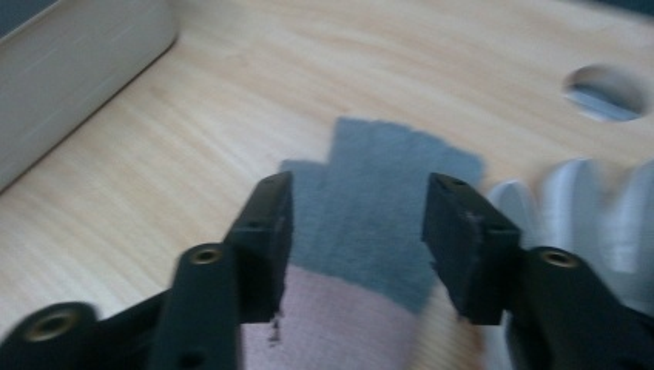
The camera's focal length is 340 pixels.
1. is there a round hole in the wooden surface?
yes, there's a round hole in it.
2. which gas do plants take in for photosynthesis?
plants take in carbon dioxide for photosynthesis.
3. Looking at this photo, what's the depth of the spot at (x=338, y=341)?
149 millimeters
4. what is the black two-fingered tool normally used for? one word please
gripping
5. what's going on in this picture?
a black two-fingered gripper is held over a folded piece of blue-grey and pinkish fabric on a light wooden surface, with a pale container and some white curved shapes nearby.
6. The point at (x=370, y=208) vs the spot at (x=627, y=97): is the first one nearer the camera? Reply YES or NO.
YES
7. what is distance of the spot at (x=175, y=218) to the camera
201 millimeters
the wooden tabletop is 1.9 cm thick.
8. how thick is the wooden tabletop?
it's 1.9 cm thick.
